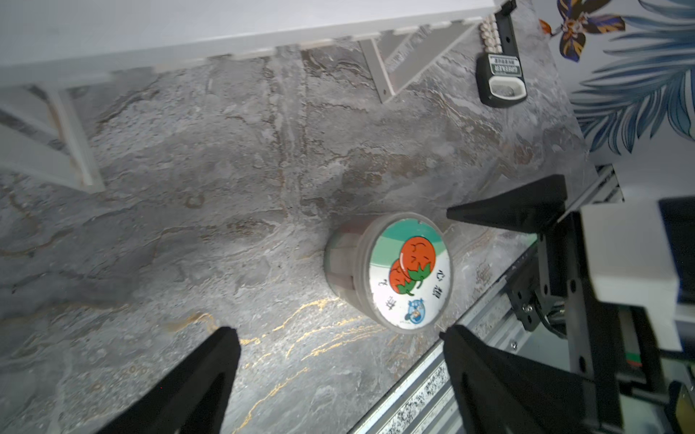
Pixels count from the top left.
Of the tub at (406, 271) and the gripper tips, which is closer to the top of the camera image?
The tub at (406, 271)
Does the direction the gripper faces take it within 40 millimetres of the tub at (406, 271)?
No
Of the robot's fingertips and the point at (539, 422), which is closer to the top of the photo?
The robot's fingertips
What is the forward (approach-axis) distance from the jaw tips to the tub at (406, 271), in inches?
3.0 inches
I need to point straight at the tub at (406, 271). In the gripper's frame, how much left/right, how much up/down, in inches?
1.9 inches to the right, then 1.4 inches down
